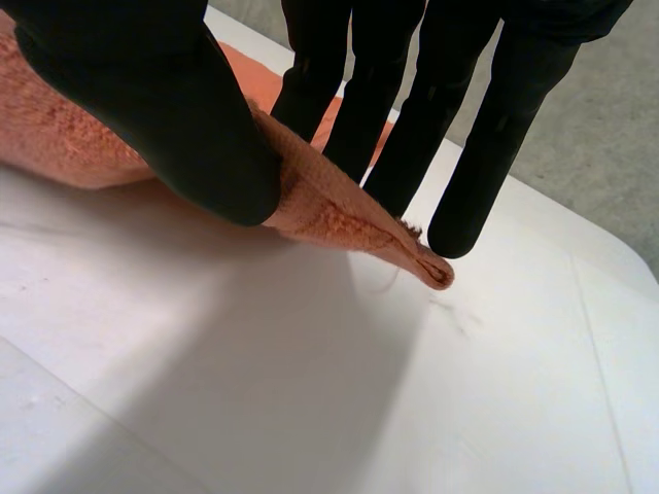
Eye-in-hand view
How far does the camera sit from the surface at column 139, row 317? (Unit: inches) 6.1 in
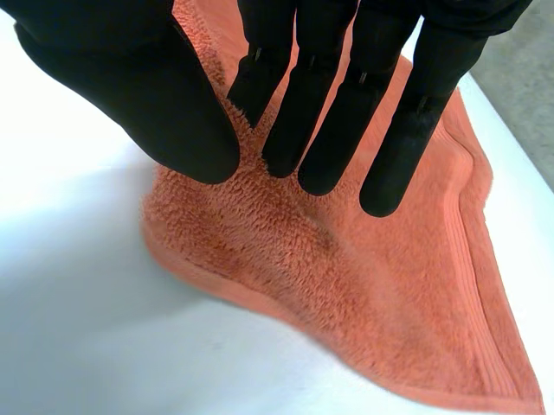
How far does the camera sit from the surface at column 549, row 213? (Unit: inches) 19.8 in
